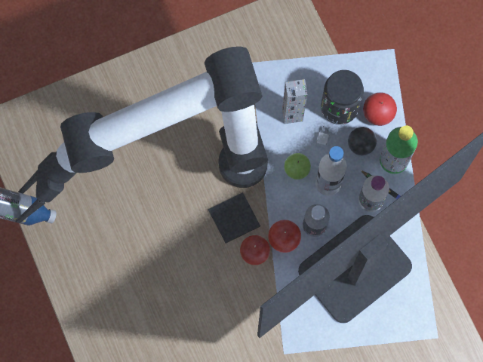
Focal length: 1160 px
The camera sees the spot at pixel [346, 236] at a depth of 2.64 metres.
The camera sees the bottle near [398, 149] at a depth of 2.55 metres.
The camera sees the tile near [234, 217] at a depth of 2.66 metres.
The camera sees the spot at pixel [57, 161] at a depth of 2.32 metres.
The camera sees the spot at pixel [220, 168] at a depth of 2.66 metres.
